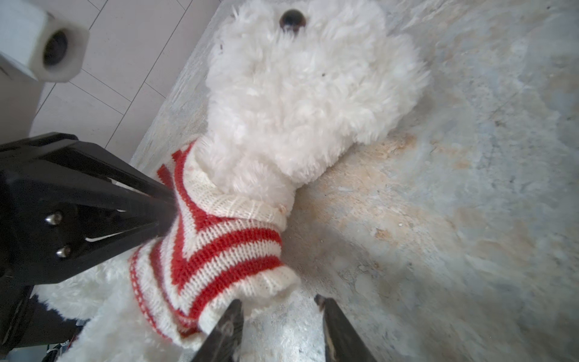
the sleeve cuff at (269, 282) depth (from camera): 10.3 cm
the spot at pixel (316, 321) depth (from camera): 13.5 cm
the spot at pixel (389, 72) depth (from camera): 11.1 cm
the spot at pixel (209, 316) depth (from camera): 9.8 cm
the spot at pixel (247, 109) depth (from camera): 12.4 cm
